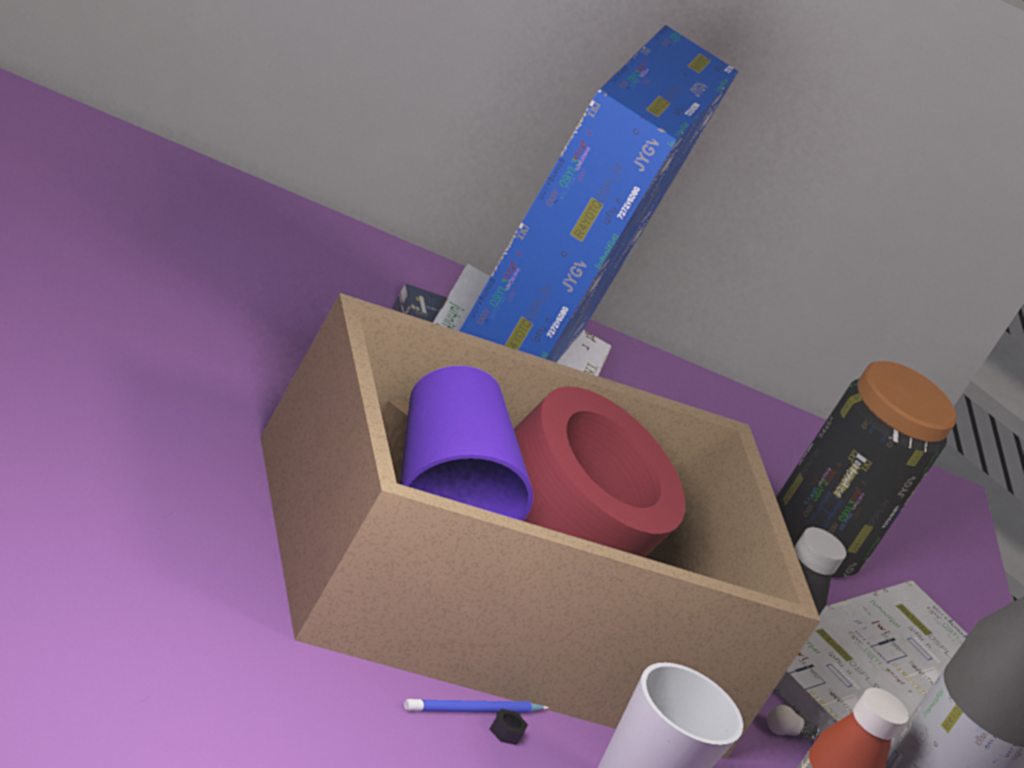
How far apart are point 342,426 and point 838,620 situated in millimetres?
433

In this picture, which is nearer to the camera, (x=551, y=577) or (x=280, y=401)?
(x=551, y=577)

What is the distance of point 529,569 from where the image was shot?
1.962 metres

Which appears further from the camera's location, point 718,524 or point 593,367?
point 593,367

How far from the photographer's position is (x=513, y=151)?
256.9cm

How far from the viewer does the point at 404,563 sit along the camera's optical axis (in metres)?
1.944

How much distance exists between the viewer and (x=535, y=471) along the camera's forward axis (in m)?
2.028

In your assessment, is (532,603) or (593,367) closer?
(532,603)

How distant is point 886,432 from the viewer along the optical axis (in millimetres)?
2259

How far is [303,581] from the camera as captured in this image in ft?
6.496

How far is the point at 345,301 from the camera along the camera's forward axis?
206.2 centimetres

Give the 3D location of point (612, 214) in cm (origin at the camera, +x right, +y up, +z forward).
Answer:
(6.4, 10.8, 211.9)

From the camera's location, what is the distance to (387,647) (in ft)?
6.498

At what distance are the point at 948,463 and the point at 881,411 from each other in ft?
4.231

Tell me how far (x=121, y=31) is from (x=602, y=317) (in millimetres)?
449

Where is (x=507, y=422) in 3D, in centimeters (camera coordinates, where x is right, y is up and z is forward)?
(-0.3, -2.3, 199.7)

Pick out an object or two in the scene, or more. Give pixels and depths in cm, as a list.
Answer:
- jar (868, 459): 226.9 cm
- cup (465, 443): 195.7 cm

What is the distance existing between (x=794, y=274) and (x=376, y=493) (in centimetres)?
79.3
